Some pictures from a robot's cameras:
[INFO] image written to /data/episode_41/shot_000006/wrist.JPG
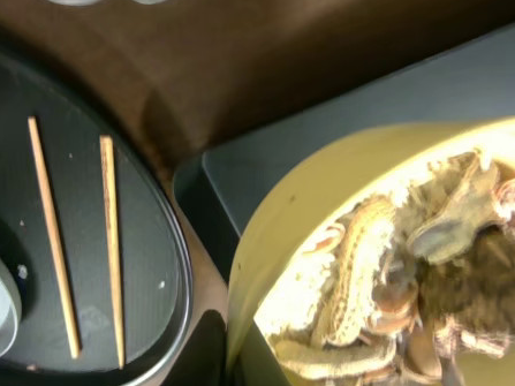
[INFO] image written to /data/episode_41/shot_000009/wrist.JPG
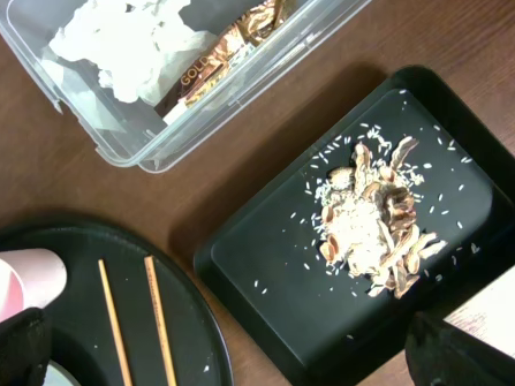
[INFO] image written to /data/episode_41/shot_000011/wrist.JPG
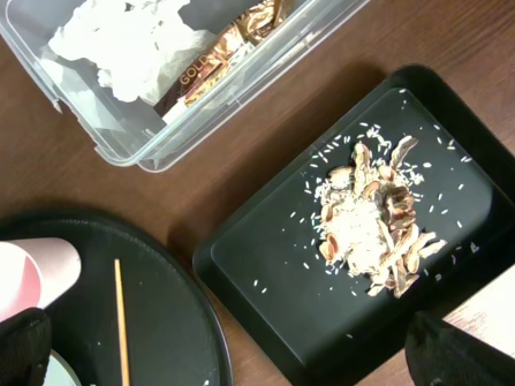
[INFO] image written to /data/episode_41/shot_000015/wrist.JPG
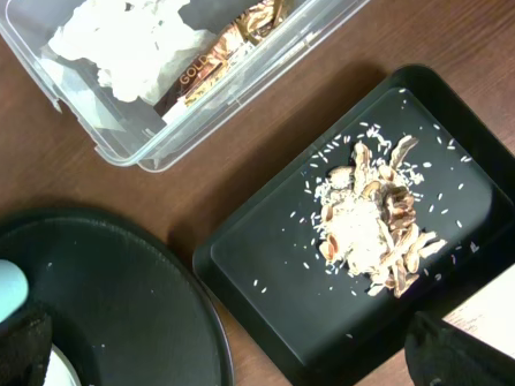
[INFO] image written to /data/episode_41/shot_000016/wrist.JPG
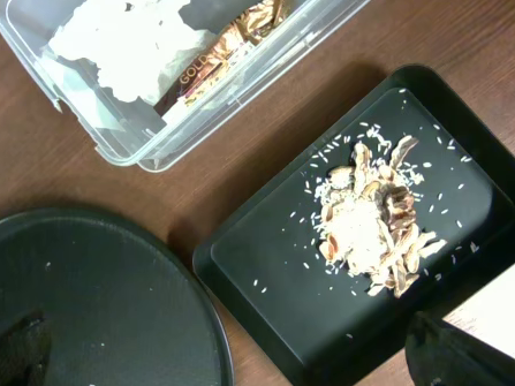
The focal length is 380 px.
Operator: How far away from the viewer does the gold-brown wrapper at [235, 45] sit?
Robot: Roughly 13.3 inches
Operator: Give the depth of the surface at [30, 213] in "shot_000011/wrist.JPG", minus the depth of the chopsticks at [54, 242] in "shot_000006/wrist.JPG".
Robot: 3.6 inches
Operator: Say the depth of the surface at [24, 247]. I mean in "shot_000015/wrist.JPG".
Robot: Roughly 15.4 inches
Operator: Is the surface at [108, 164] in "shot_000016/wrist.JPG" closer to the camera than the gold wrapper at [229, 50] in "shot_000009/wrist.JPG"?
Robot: No
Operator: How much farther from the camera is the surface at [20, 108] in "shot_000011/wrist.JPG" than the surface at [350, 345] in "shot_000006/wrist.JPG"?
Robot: 10.5 inches
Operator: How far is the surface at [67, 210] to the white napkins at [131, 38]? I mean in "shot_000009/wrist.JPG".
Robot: Roughly 7.7 inches
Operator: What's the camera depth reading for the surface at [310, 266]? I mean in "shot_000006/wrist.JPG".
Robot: Roughly 4.7 inches
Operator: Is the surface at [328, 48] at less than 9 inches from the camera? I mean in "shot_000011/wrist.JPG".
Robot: No
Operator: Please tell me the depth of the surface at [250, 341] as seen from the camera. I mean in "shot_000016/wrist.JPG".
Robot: Roughly 15.1 inches
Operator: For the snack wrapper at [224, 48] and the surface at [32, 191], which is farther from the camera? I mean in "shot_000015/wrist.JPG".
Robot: The surface at [32, 191]
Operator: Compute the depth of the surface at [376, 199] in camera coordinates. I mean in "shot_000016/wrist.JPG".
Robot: Roughly 14.0 inches
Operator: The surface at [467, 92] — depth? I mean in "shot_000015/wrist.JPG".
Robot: Roughly 14.2 inches
